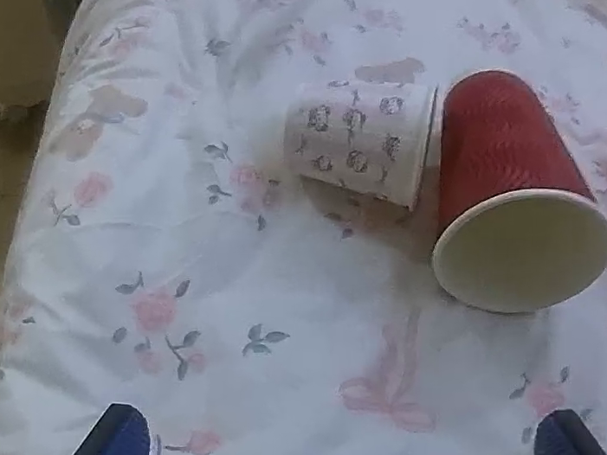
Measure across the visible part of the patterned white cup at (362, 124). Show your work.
Physical span ≈ 5.7 cm
Edges: (358, 193), (366, 82)
Apparent span = √((366 - 358)² + (193 - 82)²) = 111 px
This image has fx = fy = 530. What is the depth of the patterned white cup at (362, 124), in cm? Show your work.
Distance = focal length × physical span / apparent span = 530 × 5.7 / 111 = 27.2 cm
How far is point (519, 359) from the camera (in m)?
0.259
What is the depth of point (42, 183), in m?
0.263
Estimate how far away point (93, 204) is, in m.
0.252
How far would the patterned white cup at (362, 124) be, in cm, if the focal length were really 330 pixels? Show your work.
Distance = focal length × physical span / apparent span = 330 × 5.7 / 111 = 16.9 cm
